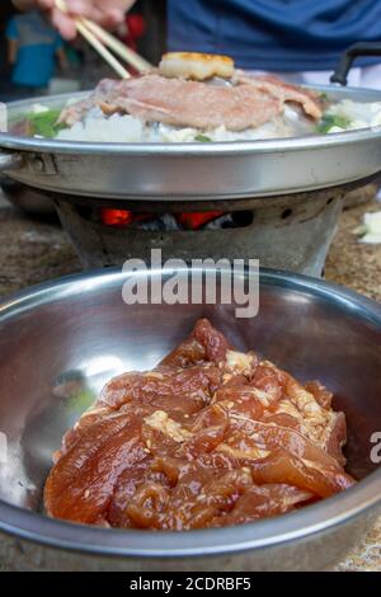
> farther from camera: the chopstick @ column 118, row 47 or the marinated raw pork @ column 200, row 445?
chopstick
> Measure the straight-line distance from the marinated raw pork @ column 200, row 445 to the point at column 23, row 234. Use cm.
55.8
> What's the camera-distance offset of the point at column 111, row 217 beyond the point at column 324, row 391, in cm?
14.4
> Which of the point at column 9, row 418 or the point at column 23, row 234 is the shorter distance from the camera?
point at column 9, row 418
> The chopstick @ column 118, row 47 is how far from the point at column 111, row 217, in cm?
21.3
